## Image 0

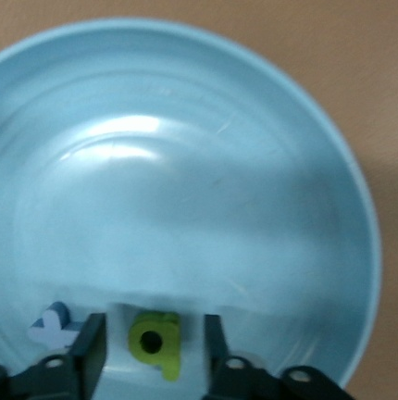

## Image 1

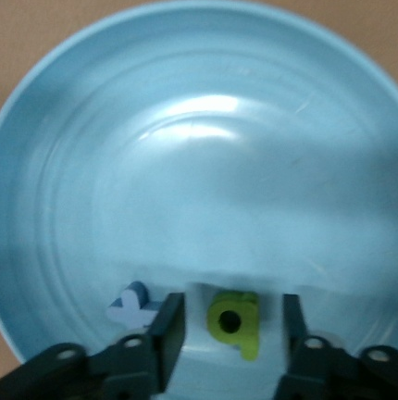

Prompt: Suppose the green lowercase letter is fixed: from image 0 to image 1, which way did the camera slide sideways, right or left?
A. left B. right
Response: A

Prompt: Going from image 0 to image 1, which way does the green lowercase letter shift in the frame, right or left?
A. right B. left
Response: A

